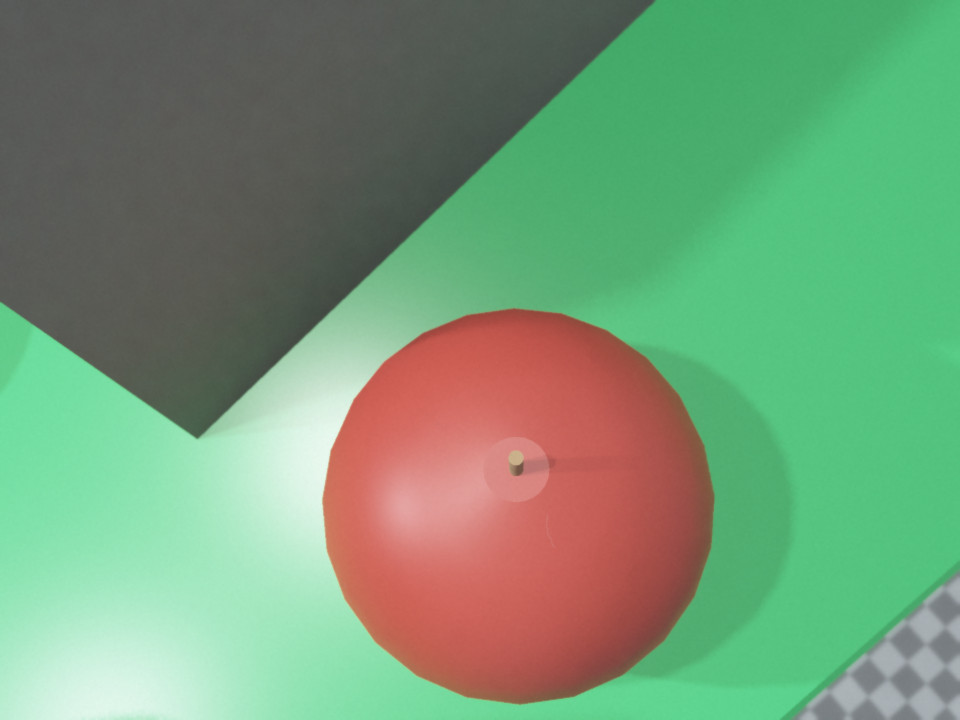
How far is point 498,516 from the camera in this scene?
0.582 feet

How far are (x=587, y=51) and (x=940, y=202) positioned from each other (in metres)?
0.101

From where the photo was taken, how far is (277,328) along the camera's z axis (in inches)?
9.79

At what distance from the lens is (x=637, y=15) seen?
28.7 centimetres

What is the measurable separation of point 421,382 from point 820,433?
0.114 m

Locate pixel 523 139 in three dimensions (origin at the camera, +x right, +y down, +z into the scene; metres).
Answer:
(0.012, -0.060, 0.280)

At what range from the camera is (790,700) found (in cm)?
23.6

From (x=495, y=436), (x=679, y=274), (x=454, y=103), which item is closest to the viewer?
(x=495, y=436)

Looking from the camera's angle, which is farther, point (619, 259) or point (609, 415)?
point (619, 259)

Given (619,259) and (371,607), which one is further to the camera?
(619,259)

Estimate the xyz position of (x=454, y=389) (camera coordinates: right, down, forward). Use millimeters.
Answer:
(-5, 5, 187)

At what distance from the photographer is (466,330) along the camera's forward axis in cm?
20.0

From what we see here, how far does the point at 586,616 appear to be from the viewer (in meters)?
0.180

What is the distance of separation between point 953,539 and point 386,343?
0.479 feet

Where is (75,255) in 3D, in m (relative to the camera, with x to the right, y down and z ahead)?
(-0.066, -0.017, 0.167)

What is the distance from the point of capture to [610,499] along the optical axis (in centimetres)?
17.9

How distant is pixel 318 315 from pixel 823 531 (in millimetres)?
135

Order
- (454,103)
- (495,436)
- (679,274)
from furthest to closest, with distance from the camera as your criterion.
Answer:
(679,274) > (454,103) > (495,436)

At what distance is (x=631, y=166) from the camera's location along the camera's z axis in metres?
0.276

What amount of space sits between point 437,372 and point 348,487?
27 mm

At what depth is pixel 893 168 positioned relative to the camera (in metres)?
0.273

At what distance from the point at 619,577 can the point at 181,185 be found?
0.102m
